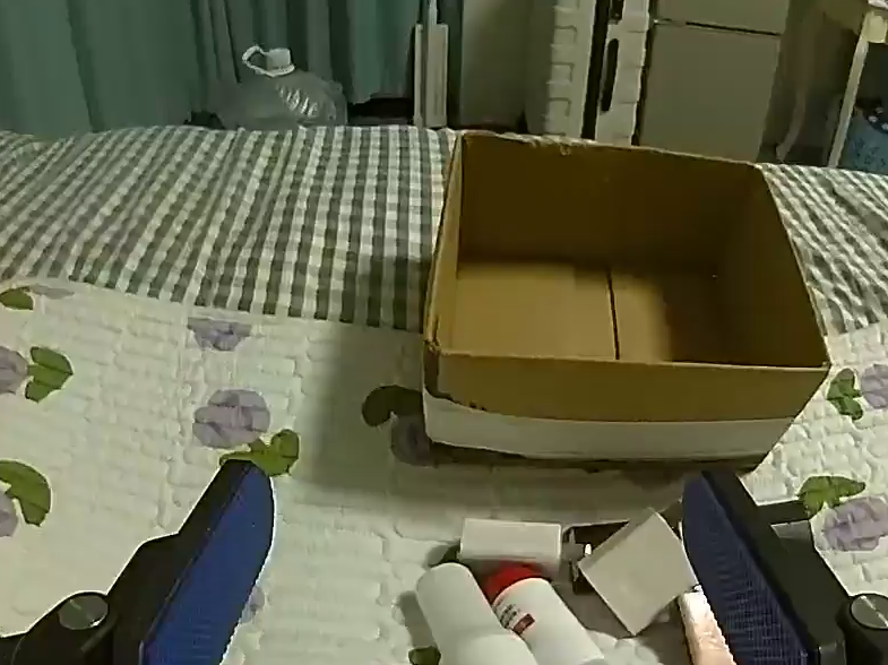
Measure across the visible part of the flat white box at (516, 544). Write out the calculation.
Real size ≈ 5.1 cm
Opposite edges: (461, 539), (561, 549)
Size in the image = √((561 − 461)² + (549 − 539)²) = 100 px
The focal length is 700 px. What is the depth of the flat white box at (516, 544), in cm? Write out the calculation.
Distance = focal length × real size / size in the image = 700 × 5.1 / 100 = 35.7 cm
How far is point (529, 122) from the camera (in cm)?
212.3
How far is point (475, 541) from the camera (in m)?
0.338
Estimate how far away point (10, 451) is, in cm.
32.3
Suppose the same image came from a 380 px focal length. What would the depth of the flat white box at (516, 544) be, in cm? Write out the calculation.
Distance = focal length × real size / size in the image = 380 × 5.1 / 100 = 19.4 cm
